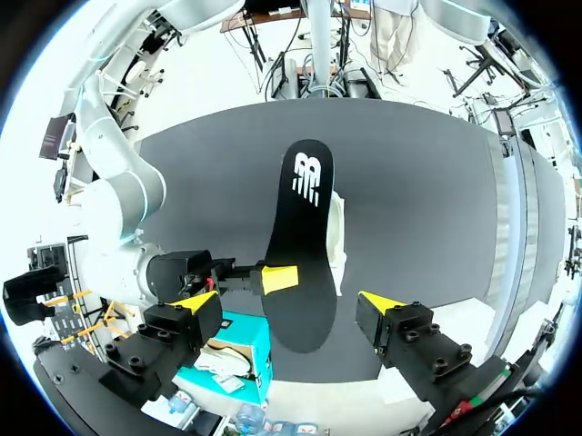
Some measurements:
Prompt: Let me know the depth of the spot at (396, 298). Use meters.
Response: 0.482 m

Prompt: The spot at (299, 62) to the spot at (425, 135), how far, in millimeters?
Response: 1316 mm

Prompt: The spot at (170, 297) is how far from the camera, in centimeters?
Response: 18.4 cm

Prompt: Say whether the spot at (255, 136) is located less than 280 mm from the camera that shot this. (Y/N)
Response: N

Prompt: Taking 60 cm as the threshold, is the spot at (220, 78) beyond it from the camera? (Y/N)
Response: Y

